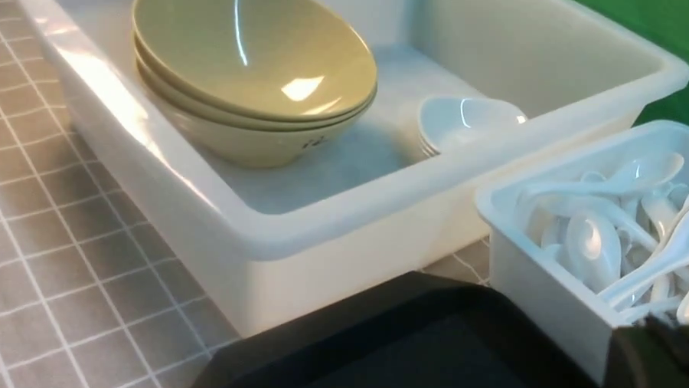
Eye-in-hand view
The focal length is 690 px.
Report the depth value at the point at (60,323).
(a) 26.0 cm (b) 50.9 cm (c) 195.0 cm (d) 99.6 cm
b
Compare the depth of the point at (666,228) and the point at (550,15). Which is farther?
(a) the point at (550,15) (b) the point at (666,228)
a
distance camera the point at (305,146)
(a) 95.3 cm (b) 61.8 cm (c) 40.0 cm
b
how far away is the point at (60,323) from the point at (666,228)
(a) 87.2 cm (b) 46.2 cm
b
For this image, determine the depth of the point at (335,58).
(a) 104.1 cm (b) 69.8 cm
b
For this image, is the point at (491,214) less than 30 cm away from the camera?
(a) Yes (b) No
b
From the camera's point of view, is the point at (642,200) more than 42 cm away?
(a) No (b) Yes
b
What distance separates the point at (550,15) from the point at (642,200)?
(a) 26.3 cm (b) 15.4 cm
a
